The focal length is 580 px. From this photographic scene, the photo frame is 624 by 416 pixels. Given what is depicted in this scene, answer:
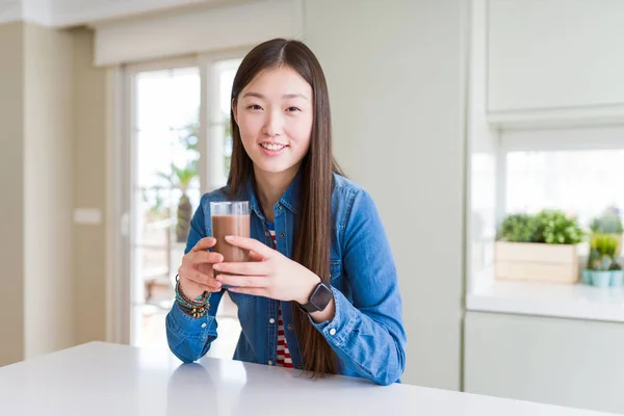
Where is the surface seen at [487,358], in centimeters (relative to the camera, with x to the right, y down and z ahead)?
(66, 56, 218)

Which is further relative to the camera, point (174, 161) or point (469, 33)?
point (174, 161)

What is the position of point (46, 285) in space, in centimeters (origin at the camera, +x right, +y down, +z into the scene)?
(-164, 48, 358)

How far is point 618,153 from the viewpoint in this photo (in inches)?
102

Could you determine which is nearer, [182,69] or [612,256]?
[612,256]

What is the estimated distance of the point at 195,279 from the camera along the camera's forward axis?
3.66 ft

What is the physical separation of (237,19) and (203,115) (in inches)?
23.2

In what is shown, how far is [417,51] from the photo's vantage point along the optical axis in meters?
2.28

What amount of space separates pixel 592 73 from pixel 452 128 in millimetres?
574

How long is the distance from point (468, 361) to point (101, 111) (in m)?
2.71

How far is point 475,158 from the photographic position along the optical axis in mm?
2283

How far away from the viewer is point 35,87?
3.49 metres

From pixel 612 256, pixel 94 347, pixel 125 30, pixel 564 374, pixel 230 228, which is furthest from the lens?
pixel 125 30

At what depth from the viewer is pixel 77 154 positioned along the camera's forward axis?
376 cm

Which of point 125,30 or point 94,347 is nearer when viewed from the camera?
point 94,347

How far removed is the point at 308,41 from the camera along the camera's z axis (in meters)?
2.51

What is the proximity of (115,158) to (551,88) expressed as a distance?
2592 millimetres

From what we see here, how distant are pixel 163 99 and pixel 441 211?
2.04 m

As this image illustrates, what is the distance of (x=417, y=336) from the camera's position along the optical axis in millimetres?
2277

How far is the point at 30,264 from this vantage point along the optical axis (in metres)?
3.46

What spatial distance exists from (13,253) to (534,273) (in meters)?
2.90

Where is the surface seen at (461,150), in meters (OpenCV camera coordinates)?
(0.57, -0.22, 2.22)

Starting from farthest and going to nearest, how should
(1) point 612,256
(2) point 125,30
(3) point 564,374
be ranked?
(2) point 125,30 > (1) point 612,256 > (3) point 564,374
